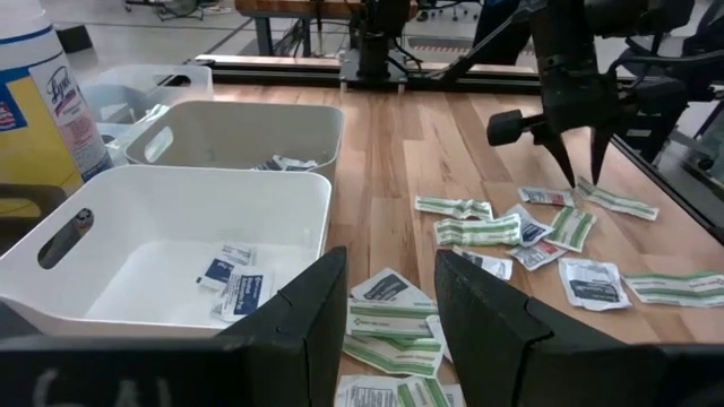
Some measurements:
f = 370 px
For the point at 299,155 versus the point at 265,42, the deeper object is the point at 265,42.
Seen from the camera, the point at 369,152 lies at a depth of 50.2 cm.
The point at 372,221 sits 38.5 cm from the camera.
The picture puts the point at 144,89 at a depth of 54.3 cm.
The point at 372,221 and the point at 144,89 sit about 41.8 cm from each other.
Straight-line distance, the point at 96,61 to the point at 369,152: 377.1 cm.
